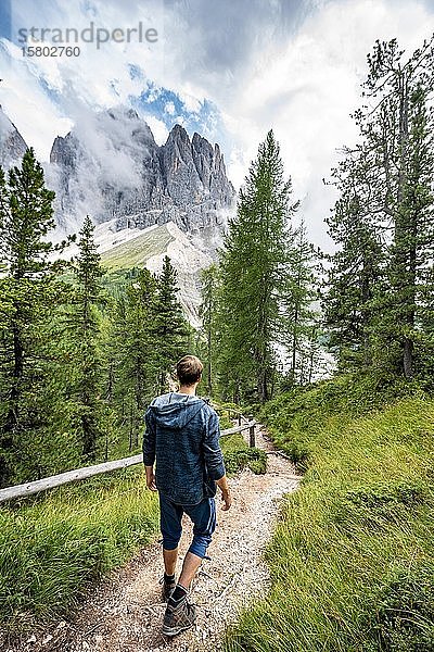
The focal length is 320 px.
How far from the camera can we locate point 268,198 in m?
17.2

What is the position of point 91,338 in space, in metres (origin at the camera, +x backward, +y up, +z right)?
(-15.81, -0.62, -6.20)

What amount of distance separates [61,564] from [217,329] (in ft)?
64.0

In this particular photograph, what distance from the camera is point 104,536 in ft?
12.8

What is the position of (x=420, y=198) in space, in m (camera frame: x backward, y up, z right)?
(-9.52, 3.80, 6.06)

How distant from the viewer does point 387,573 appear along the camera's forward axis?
2604 millimetres

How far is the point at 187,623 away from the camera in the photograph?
295 cm

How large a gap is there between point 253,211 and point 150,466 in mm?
16581

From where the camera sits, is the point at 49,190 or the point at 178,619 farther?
the point at 49,190

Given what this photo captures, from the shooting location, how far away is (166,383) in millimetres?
25625

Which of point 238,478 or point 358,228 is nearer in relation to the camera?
point 238,478

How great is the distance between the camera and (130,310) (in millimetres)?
25469

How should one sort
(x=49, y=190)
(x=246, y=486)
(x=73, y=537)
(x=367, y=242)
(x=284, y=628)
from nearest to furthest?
(x=284, y=628)
(x=73, y=537)
(x=246, y=486)
(x=49, y=190)
(x=367, y=242)

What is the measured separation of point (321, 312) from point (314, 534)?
16.2 metres

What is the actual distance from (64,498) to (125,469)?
3.87 m

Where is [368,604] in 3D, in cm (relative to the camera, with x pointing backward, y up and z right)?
(-235, -205, 111)

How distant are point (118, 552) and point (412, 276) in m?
10.2

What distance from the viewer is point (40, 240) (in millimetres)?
11109

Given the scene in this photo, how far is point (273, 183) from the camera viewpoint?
1741cm

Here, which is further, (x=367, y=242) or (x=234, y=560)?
(x=367, y=242)

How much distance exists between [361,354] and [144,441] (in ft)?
43.6

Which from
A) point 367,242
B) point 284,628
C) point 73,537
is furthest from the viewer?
point 367,242

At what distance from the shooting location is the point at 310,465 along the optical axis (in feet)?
26.0
